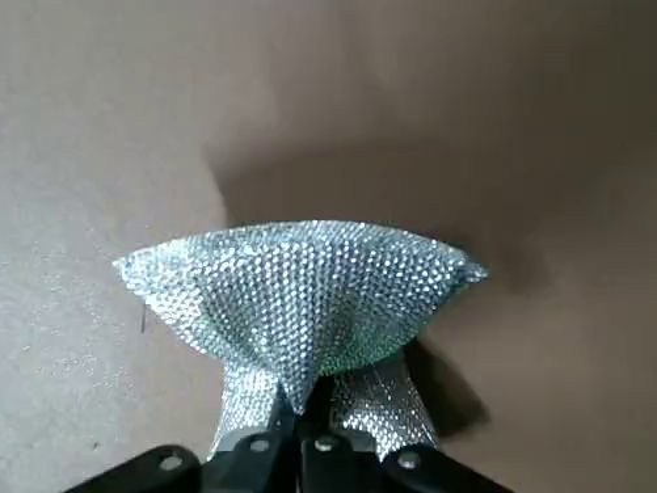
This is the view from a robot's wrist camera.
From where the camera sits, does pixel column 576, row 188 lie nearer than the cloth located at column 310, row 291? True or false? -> False.
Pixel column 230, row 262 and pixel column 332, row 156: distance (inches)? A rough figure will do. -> 2 in or so.
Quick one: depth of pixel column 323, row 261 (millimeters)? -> 122 mm from the camera.
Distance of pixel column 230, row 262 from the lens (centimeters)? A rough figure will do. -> It's about 12 cm away.
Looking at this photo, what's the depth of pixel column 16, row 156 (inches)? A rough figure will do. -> 6 in from the camera.
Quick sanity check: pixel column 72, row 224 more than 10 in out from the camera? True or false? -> False.
